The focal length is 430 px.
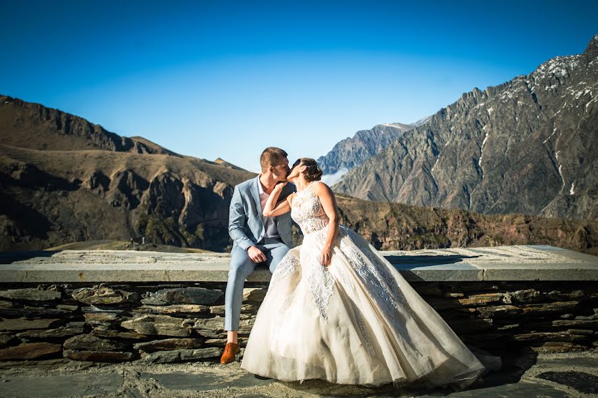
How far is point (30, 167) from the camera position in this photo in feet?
246

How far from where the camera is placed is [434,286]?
4.35m

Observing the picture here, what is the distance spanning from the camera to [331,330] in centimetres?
344

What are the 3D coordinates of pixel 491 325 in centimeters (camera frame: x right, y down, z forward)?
(199, 131, 443)

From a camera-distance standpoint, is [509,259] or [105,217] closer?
[509,259]

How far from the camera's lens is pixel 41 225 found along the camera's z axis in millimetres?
66500

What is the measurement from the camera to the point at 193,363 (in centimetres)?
424

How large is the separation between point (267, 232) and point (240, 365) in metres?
1.37

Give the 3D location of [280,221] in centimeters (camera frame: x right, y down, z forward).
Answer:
(-20, 24, 468)

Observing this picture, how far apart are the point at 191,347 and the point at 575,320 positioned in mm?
4003

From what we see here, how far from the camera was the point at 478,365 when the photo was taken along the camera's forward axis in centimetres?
362

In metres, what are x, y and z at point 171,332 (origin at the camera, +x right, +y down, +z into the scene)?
(-1.27, 1.33, 4.25)

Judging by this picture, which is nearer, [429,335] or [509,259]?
[429,335]

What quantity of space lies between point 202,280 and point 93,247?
48.8 meters

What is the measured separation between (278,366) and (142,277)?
164cm

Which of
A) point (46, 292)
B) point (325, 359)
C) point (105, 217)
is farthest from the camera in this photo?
point (105, 217)

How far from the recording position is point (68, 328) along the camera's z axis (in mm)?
4254

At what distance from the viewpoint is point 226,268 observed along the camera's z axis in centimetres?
422

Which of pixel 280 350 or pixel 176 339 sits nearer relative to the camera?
pixel 280 350

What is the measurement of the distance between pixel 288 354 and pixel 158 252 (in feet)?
10.8

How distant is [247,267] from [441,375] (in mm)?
1955

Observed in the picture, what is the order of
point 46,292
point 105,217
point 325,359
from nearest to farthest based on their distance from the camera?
1. point 325,359
2. point 46,292
3. point 105,217

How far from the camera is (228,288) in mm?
4016
